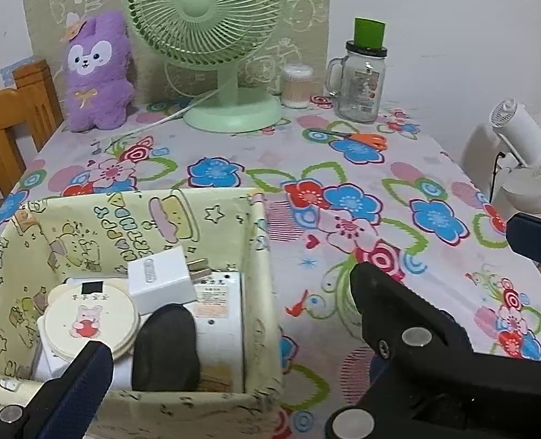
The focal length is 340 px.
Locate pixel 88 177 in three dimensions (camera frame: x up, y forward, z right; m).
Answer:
(0.064, 0.417, -0.251)

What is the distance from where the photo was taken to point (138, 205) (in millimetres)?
231

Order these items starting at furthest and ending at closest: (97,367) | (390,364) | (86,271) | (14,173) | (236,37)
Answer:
(14,173) > (236,37) > (86,271) > (97,367) > (390,364)

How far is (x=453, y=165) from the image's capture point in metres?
0.490

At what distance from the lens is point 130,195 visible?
226 mm

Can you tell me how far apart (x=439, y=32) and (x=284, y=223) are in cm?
61.4

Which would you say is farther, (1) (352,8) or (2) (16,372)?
(1) (352,8)

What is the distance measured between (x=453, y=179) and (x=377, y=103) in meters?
0.190

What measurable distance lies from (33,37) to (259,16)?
47.5 centimetres

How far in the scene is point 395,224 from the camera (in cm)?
36.6

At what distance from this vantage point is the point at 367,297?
96 millimetres

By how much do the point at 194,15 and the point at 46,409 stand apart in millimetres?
429

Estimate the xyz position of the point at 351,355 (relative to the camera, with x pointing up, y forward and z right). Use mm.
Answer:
(-105, 243, 66)

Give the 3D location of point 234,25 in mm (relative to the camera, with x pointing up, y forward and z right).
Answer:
(250, 377, -40)

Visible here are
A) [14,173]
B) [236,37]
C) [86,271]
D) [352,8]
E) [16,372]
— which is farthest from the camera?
[14,173]

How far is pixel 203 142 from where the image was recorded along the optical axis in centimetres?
49.2

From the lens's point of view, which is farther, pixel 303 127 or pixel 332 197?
pixel 303 127

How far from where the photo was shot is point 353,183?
42.3cm

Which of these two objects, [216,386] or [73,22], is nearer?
[216,386]

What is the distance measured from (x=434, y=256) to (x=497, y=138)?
730 mm

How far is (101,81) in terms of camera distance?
487 mm

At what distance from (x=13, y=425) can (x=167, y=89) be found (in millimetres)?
663

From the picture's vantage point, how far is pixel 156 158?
1.488 feet
